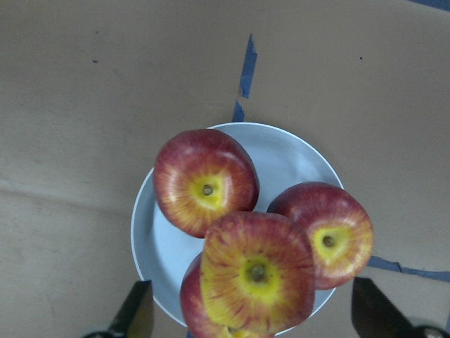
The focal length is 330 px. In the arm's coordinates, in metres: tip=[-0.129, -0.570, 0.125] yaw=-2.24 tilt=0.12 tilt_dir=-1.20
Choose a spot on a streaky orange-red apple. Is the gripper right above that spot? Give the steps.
Streaky orange-red apple: pixel (256, 277)
Going straight down, the gripper lands at: (250, 287)
Error right in the image ≈ 0.003 m
Error up in the image ≈ 0.005 m
Image right, in the arm's axes = (cos(yaw), sin(yaw)) = (cos(-2.24), sin(-2.24)) = (-0.620, -0.784)
Image up, in the arm's axes = (-sin(yaw), cos(yaw)) = (0.784, -0.620)
Move = error right × image right + error up × image up = 0.003 × (-0.620, -0.784) + 0.005 × (0.784, -0.620) = (0.002, -0.005) m
Goal = tip + move = (-0.129, -0.570) + (0.002, -0.005) = (-0.127, -0.575) m
Length of the move = √(0.002² + (-0.005)²) = 0.005 m
Lined up (within 0.02 m)? 0.005 < 0.02, so yes
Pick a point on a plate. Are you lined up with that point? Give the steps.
Plate: pixel (285, 160)
Going straight down, the gripper lands at: (250, 287)
Error right in the image ≈ 0.046 m
Error up in the image ≈ 0.066 m
Image right, in the arm's axes = (cos(yaw), sin(yaw)) = (cos(-2.24), sin(-2.24)) = (-0.620, -0.784)
Image up, in the arm's axes = (-sin(yaw), cos(yaw)) = (0.784, -0.620)
Move = error right × image right + error up × image up = 0.046 × (-0.620, -0.784) + 0.066 × (0.784, -0.620) = (0.023, -0.077) m
Goal = tip + move = (-0.129, -0.570) + (0.023, -0.077) = (-0.106, -0.647) m
Length of the move = √(0.023² + (-0.077)²) = 0.080 m
Lined up (within 0.02 m)? 0.080 ≥ 0.02, so no
